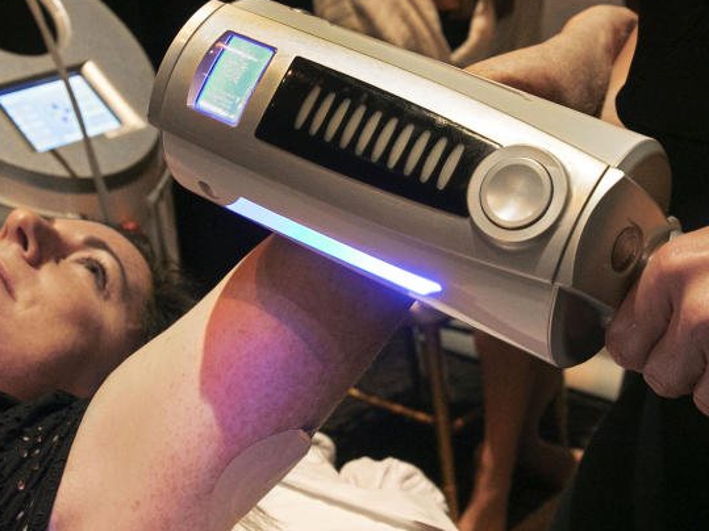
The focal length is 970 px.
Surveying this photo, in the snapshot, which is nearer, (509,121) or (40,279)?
(509,121)

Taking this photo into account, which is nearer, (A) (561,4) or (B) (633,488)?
(B) (633,488)

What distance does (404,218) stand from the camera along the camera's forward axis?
584mm

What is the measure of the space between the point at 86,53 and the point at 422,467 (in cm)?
127

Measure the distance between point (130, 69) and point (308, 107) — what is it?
128cm

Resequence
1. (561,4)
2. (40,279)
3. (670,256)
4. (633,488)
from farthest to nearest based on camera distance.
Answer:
(561,4) > (40,279) > (633,488) > (670,256)

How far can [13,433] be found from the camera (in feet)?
3.08

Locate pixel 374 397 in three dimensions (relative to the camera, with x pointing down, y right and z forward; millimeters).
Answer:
(350, 53, 2567)

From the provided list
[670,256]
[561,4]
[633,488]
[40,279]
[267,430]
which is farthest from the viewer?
[561,4]

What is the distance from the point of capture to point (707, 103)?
74 centimetres

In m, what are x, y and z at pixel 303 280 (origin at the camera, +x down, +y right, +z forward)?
(0.01, -0.04, 0.71)

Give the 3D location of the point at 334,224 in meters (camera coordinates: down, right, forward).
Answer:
(-0.03, -0.01, 0.62)

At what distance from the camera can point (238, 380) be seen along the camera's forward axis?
0.71m

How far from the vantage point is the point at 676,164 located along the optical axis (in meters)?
0.80

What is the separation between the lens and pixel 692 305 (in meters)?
0.53

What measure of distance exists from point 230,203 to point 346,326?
0.12 m

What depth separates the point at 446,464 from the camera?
2.15m

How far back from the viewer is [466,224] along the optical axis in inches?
22.2

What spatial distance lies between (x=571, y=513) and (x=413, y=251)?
0.56m

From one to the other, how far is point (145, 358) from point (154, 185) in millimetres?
1007

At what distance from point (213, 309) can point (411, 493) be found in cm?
64

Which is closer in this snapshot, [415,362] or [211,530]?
[211,530]

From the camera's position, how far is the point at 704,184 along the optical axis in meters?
0.78
